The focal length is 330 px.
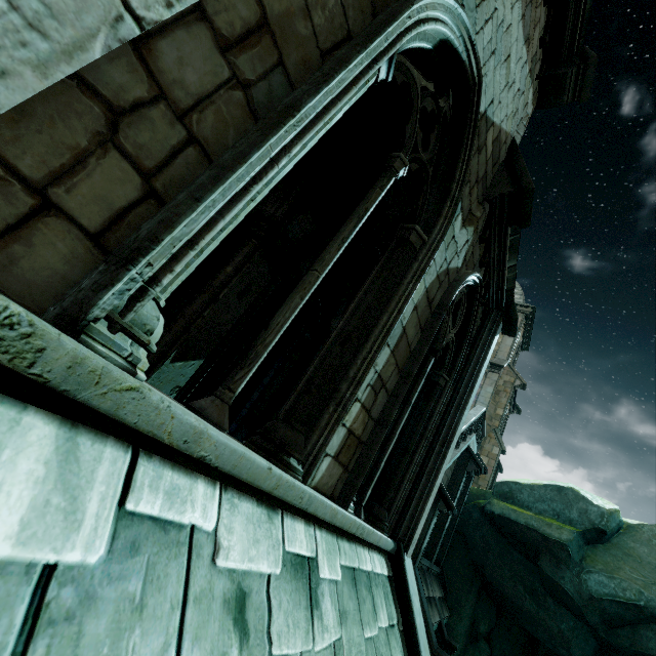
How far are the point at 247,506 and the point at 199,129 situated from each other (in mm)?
2087

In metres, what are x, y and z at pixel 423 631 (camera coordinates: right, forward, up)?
(1.44, 4.93, -4.57)

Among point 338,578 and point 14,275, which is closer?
point 14,275

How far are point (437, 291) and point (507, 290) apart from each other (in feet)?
10.9

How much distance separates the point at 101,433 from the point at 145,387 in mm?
225

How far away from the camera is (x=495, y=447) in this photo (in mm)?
20078

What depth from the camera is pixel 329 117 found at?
197cm

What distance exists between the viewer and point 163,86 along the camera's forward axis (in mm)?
1314

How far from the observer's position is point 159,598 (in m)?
1.31

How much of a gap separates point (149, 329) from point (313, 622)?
240cm

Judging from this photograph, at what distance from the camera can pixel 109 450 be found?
50.9 inches

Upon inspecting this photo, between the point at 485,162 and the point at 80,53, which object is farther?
the point at 485,162

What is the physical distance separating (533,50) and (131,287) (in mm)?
7296

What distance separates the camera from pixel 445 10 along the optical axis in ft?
8.81

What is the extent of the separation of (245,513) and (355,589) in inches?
87.3

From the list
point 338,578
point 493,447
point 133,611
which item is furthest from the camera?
point 493,447

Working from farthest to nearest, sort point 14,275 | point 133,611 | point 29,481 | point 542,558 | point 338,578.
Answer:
point 542,558 → point 338,578 → point 133,611 → point 14,275 → point 29,481

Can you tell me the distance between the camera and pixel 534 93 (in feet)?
20.1

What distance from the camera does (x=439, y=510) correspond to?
10047 mm

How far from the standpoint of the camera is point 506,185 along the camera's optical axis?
5.04 m

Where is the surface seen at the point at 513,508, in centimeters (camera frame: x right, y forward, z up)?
(743, 1317, -727)

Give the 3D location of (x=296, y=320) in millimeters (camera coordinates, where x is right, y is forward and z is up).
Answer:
(-1072, 11242, 263)

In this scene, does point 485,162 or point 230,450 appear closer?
point 230,450
